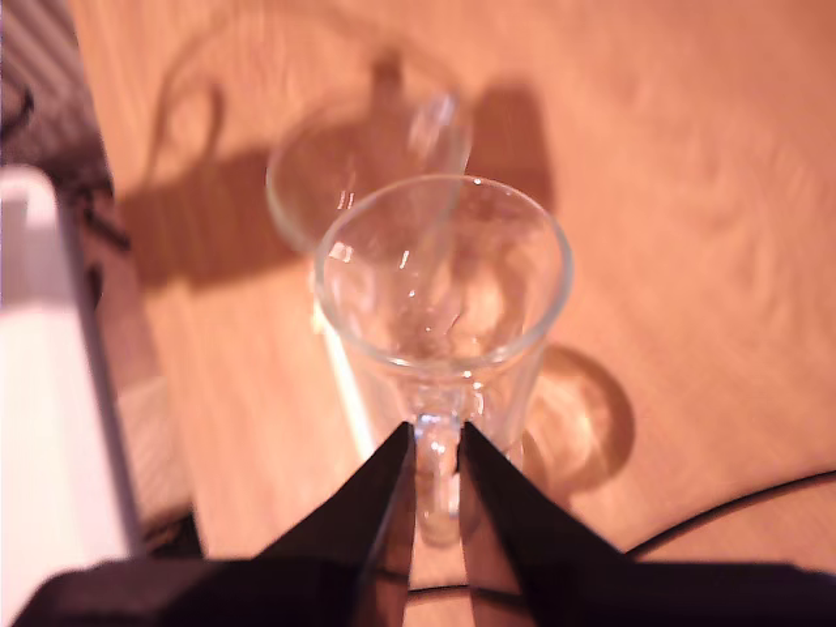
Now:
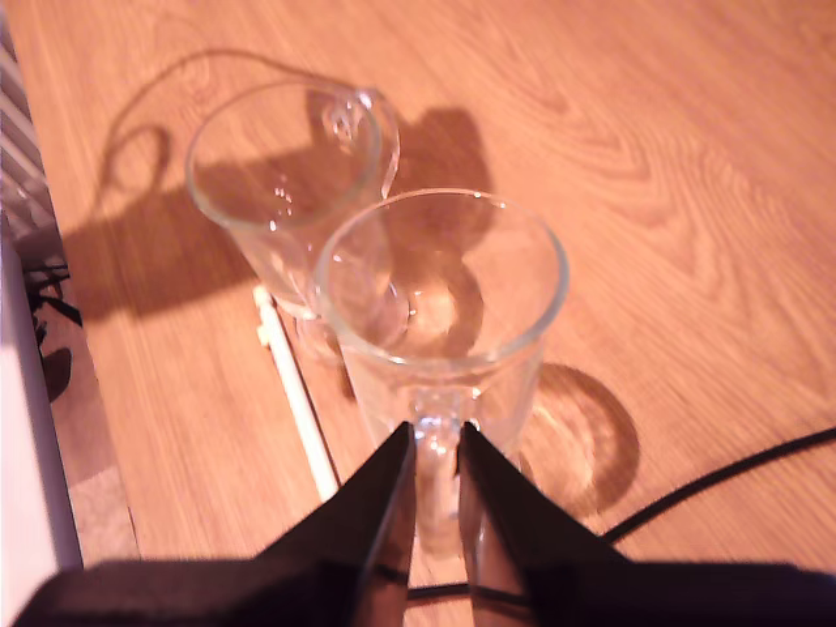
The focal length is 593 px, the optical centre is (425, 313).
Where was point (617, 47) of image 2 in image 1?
[697, 23]
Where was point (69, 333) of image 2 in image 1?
[101, 250]
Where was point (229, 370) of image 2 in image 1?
[284, 351]
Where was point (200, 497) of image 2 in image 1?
[257, 473]
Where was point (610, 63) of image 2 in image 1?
[688, 41]
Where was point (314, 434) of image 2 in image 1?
[365, 423]
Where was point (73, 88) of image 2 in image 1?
[123, 33]
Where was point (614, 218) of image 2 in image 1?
[677, 219]
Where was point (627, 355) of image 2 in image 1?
[678, 367]
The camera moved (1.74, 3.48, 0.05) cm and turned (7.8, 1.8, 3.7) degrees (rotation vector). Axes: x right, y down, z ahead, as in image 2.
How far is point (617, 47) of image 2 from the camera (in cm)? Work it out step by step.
Match in image 1: (697, 23)
Lens distortion: small
Without the rotation = (697, 23) rotated by (-7.8, -1.8, -3.7) degrees = (645, 105)
Disparity in y = 105 - 47 = 58 px
Pixels from centre = 105 - 313 = -208 px
Depth = (focal length * move down - pixels from centre * move ahead) / disparity = (593 * 3.48 - (-208) * 0.05) / 58 = (2063.64 - (-10.4)) / 58 = 2074.04 / 58 = 35.8 cm
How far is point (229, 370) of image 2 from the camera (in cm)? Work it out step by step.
Match in image 1: (284, 351)
Lens distortion: small
Without the rotation = (284, 351) rotated by (-7.8, -1.8, -3.7) degrees = (267, 444)
Disparity in y = 444 - 370 = 74 px
Pixels from centre = 444 - 313 = 131 px
Depth = (focal length * move down - pixels from centre * move ahead) / disparity = (593 * 3.48 - 131 * 0.05) / 74 = (2063.64 - 6.55) / 74 = 2057.09 / 74 = 27.8 cm
